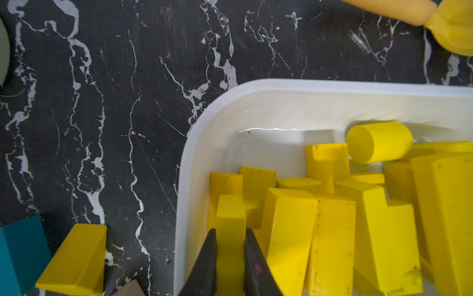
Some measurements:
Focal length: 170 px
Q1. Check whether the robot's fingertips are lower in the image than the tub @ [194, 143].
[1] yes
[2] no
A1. 1

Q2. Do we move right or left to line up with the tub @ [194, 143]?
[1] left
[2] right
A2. 1

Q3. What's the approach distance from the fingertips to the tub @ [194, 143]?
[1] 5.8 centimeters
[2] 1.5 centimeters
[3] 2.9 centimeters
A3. 2

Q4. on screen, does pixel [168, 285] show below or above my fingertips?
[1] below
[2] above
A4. 1

